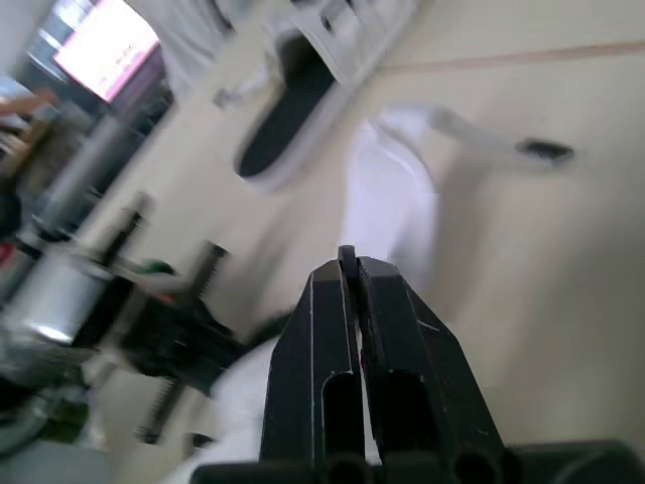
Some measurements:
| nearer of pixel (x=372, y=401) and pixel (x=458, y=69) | pixel (x=372, y=401) |
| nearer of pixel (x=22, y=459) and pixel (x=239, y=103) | pixel (x=22, y=459) |
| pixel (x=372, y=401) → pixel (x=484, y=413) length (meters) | 0.02 |
